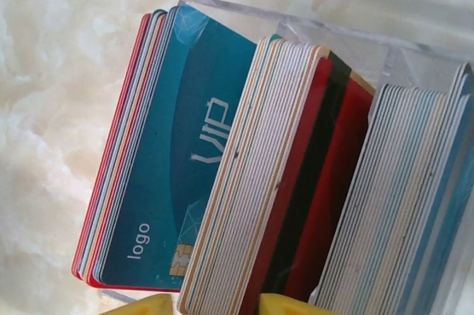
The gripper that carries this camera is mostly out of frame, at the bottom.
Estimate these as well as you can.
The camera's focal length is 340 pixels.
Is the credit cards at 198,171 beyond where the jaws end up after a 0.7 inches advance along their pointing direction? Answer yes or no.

yes

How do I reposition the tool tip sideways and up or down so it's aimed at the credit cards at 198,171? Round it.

left: 0 inches, up: 1 inch

